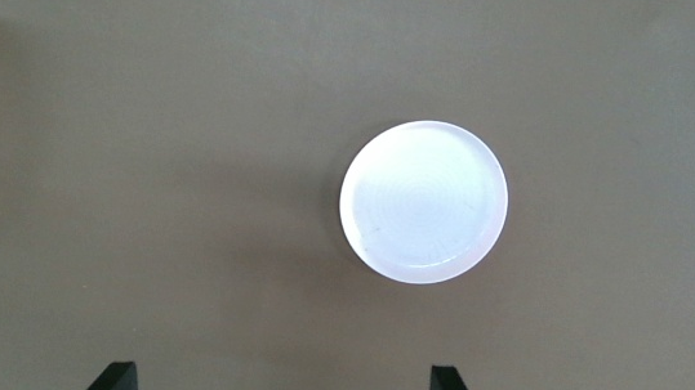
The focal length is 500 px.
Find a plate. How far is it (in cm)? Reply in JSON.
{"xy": [423, 201], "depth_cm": 56.4}
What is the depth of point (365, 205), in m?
0.57
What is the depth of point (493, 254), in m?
0.58
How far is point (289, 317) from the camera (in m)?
0.60
